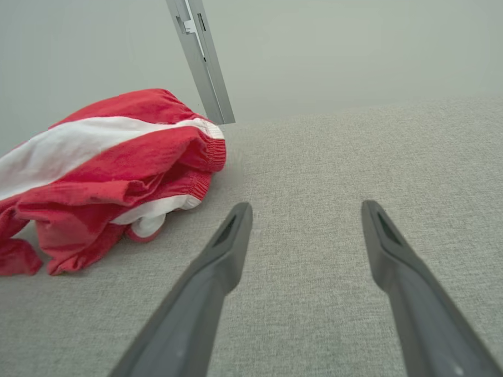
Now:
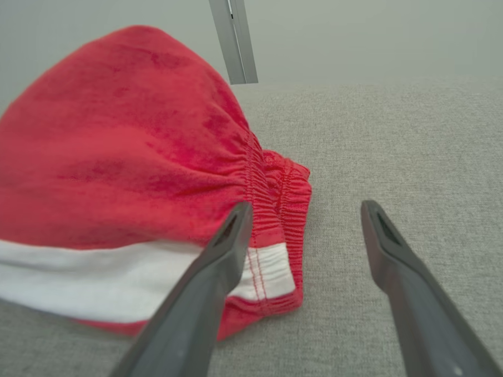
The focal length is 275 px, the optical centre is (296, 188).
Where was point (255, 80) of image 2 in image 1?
[232, 120]
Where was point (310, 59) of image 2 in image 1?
[279, 95]
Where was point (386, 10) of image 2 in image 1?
[340, 50]
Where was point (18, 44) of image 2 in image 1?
[6, 101]
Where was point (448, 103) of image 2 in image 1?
[385, 128]
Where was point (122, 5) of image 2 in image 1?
[105, 61]
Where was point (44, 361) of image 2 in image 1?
[71, 355]
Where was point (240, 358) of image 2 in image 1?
[223, 332]
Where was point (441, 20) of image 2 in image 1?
[388, 54]
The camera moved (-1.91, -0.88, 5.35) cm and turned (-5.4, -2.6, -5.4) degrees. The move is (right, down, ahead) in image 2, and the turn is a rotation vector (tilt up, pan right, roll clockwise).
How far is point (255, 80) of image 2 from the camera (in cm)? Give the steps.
In image 1: (232, 120)
Lens distortion: small
Corrected for the turn = (232, 120) rotated by (5.4, 2.6, 5.4) degrees = (251, 87)
Disparity in y = 87 - 80 = 7 px, too small to triangulate
Estimated depth ≈ 66.5 cm
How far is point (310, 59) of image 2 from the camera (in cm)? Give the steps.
In image 1: (279, 95)
Lens distortion: small
Corrected for the turn = (279, 95) rotated by (5.4, 2.6, 5.4) degrees = (301, 65)
Disparity in x = 301 - 310 = -9 px, too small to triangulate
Estimated depth ≈ 61.7 cm
